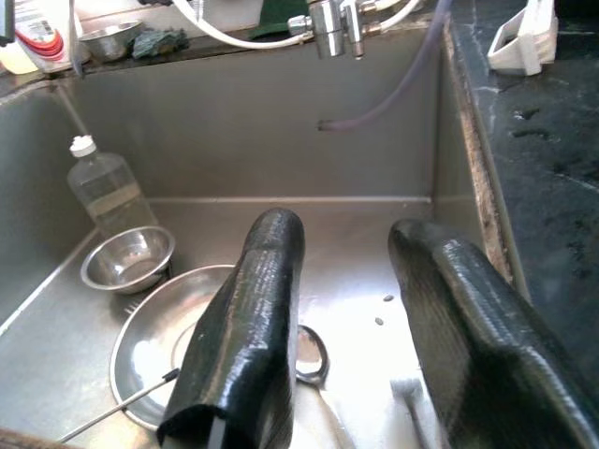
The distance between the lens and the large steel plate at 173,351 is 37.5 centimetres.
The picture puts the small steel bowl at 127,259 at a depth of 47.8 centimetres.
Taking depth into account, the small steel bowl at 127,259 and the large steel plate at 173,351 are 16.1 centimetres apart.
